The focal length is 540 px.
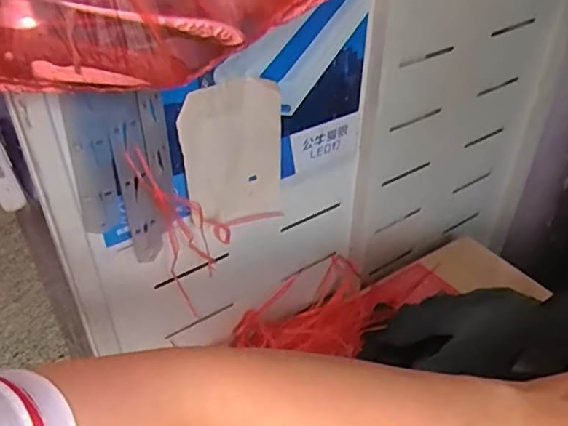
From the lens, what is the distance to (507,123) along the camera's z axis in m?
0.798

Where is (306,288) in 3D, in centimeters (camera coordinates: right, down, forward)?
(2.9, 9.8, 69.7)

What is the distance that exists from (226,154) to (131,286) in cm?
15.9

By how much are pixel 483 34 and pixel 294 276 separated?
1.214 ft

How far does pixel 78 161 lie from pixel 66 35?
11.5 centimetres

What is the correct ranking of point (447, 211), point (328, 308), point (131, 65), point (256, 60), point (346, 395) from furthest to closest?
1. point (447, 211)
2. point (328, 308)
3. point (256, 60)
4. point (131, 65)
5. point (346, 395)

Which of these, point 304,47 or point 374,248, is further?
point 374,248

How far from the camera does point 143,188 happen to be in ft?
1.422

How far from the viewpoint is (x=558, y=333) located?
456 mm

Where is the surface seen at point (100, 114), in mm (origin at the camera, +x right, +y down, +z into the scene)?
(-134, -72, 388)

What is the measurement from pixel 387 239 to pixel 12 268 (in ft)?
3.608

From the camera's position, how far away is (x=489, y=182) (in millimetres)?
853

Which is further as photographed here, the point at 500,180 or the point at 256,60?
the point at 500,180

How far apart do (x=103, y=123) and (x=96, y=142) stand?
16 mm

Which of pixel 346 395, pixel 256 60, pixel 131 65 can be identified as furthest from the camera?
pixel 256 60

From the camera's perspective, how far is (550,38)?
73.3 centimetres

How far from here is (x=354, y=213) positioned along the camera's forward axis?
66.8 cm

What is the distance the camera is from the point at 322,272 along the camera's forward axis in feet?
2.301

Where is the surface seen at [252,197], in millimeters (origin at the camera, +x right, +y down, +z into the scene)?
(-33, -16, 549)

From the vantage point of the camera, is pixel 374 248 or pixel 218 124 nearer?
pixel 218 124

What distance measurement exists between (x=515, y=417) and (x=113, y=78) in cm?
33.0

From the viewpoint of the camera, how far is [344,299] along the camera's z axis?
0.711 meters

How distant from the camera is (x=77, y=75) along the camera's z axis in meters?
0.334
